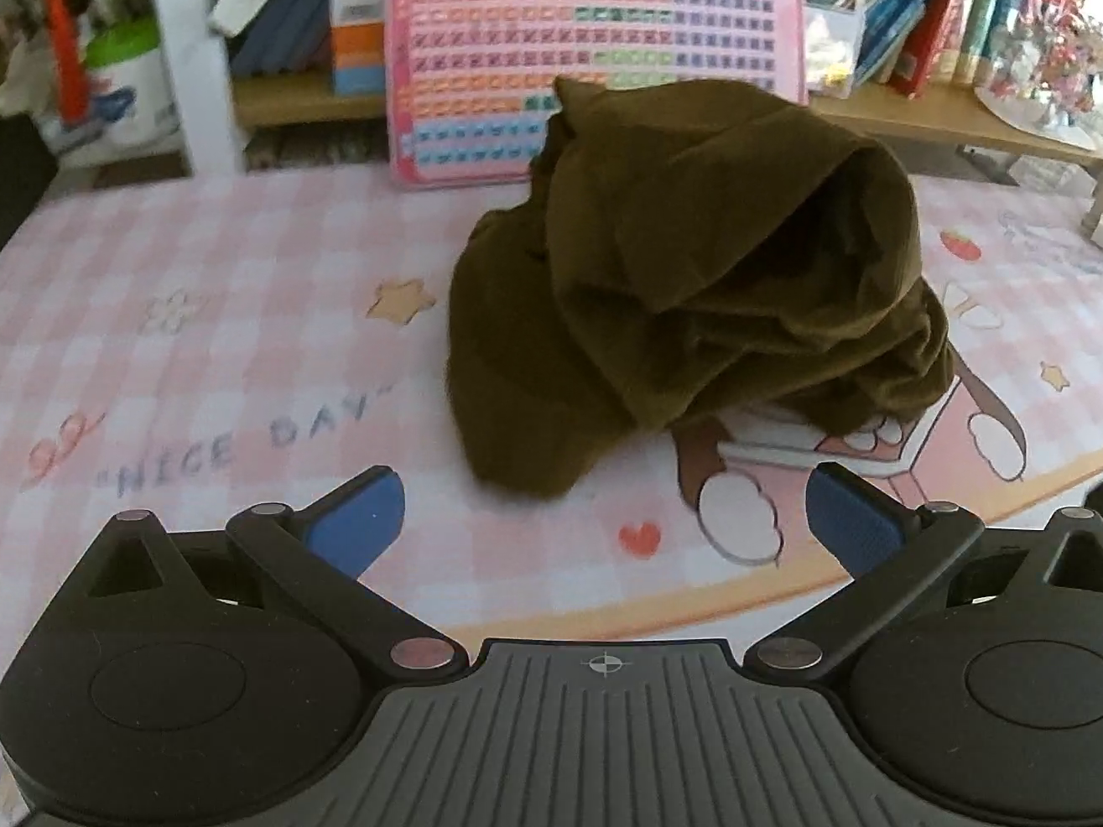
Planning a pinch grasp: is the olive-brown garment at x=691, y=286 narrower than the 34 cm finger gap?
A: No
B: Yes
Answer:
B: Yes
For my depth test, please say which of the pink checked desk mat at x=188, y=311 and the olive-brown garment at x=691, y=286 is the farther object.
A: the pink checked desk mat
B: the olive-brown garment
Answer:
A: the pink checked desk mat
